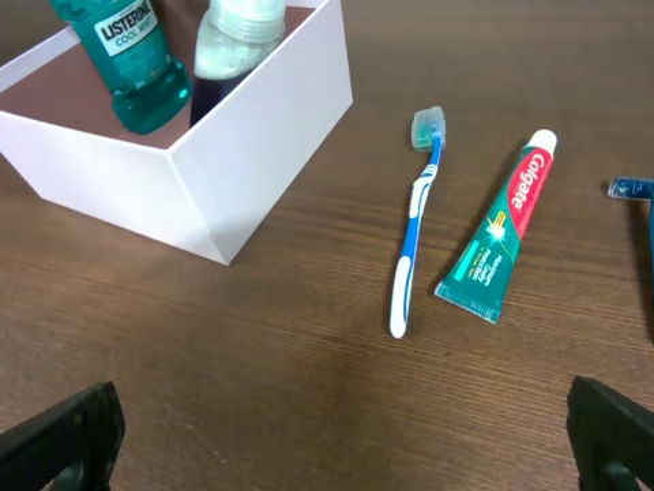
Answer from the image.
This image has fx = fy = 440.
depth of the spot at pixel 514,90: 35.9 cm
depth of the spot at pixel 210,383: 23.4 cm
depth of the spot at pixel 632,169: 28.4 cm
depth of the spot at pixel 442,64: 40.1 cm
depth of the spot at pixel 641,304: 22.4 cm
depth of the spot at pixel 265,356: 23.9 cm
